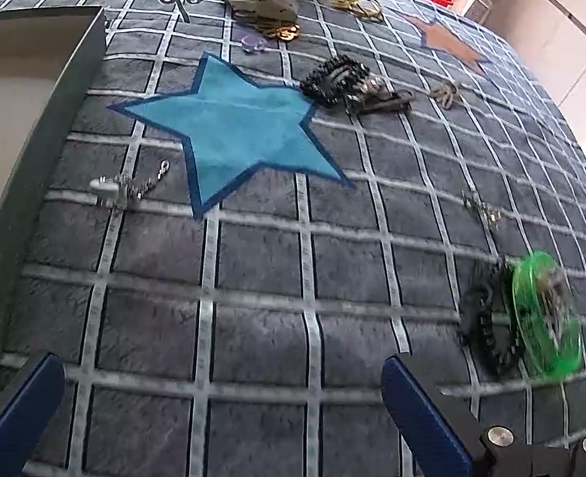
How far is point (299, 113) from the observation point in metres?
0.23

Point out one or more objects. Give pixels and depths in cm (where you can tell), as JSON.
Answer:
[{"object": "green bangle", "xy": [546, 315]}, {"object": "grey cloth", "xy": [253, 315], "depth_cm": 15.0}]

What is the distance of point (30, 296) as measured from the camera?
12.3cm

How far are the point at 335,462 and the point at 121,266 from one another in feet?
0.38

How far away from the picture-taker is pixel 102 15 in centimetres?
18.6

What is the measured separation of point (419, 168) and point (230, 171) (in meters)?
0.12

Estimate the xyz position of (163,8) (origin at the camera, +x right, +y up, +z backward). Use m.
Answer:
(-0.099, 0.194, -0.263)

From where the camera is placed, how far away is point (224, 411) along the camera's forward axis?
0.13 m

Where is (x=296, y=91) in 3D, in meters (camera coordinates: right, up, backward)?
(0.005, 0.096, -0.238)

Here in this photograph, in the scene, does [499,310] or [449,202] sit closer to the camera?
[499,310]

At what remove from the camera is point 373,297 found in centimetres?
17.2

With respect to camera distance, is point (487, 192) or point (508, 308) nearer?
point (508, 308)

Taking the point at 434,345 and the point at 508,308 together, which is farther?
the point at 508,308

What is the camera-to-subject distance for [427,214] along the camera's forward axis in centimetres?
21.3

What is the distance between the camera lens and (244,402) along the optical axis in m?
0.13

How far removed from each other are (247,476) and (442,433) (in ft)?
0.24

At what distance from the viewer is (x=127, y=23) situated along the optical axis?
0.24 m

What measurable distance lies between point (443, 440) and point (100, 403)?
111mm
